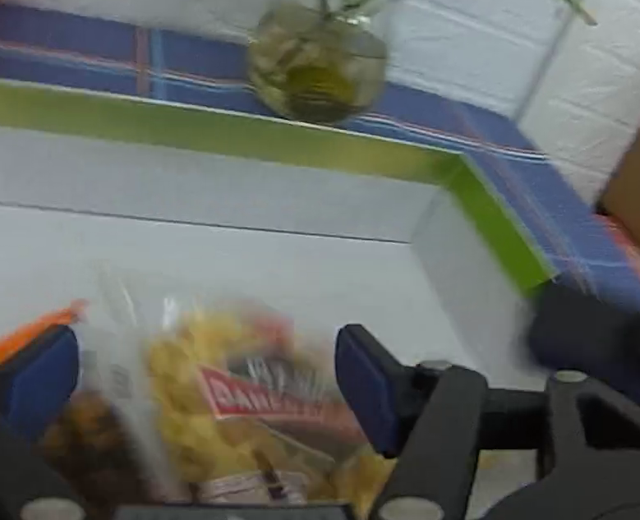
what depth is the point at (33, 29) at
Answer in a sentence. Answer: It's 16.4 inches away.
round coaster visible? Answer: No
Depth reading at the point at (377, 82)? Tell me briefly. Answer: Maybe 17.9 inches.
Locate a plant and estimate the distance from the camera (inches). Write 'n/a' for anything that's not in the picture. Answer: (319, 60), 16.9 inches
